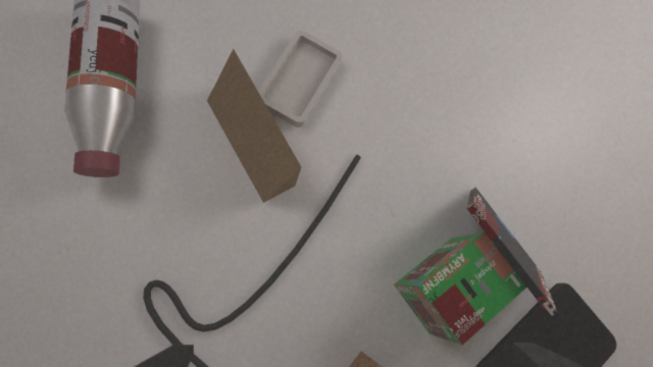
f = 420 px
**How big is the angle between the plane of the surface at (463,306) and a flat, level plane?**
approximately 0 deg

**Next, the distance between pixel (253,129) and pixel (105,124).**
approximately 10.6 cm

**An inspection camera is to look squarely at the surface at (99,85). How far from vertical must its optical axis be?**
approximately 16 deg

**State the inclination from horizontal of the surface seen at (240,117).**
approximately 64 deg

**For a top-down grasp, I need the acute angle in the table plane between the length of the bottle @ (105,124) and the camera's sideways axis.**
approximately 87 deg

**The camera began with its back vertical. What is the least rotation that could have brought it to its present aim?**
approximately 75 deg

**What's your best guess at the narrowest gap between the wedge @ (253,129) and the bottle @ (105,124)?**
approximately 5.5 cm

